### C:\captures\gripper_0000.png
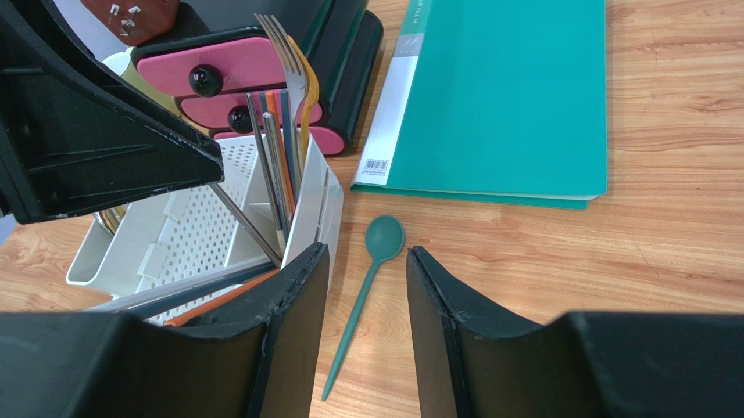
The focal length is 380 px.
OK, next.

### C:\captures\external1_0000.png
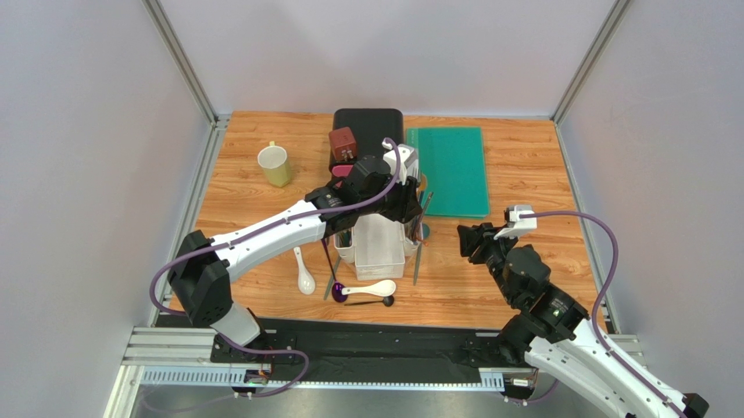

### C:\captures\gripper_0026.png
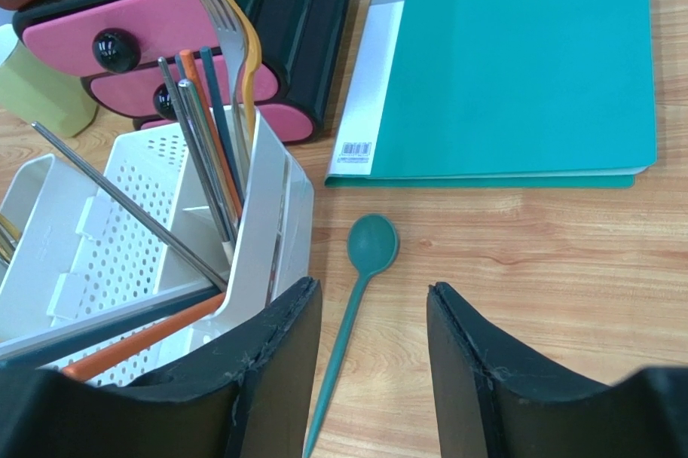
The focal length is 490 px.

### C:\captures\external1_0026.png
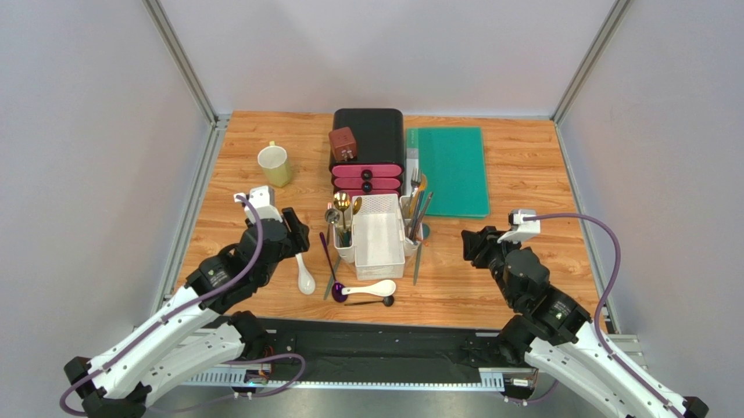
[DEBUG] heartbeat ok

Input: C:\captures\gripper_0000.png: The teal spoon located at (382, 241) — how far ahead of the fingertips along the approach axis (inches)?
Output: 5.0 in.
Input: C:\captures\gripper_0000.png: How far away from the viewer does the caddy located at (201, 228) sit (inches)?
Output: 15.4 in.
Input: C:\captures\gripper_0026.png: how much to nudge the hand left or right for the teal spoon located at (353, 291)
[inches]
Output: 0.6 in to the left.
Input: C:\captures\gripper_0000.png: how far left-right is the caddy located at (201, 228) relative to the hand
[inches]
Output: 6.8 in to the left.
